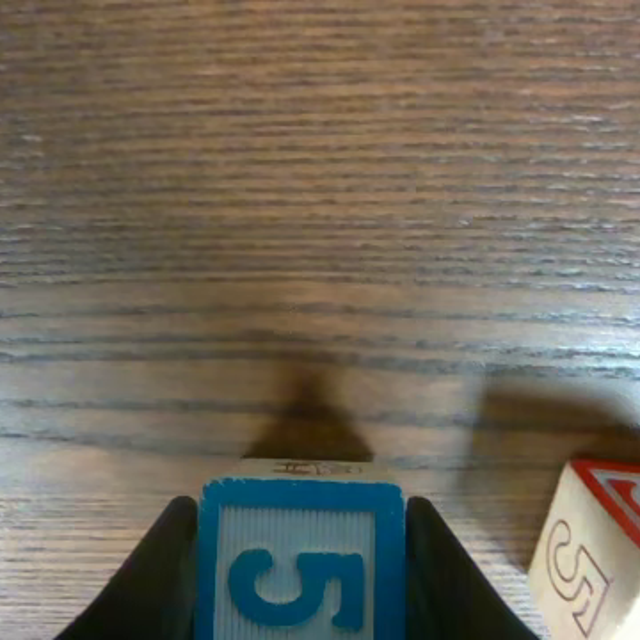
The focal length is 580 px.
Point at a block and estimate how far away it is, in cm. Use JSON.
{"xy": [299, 544], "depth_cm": 8.3}
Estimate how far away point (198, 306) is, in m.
0.105
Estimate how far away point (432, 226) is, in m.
0.101
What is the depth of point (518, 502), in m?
0.117
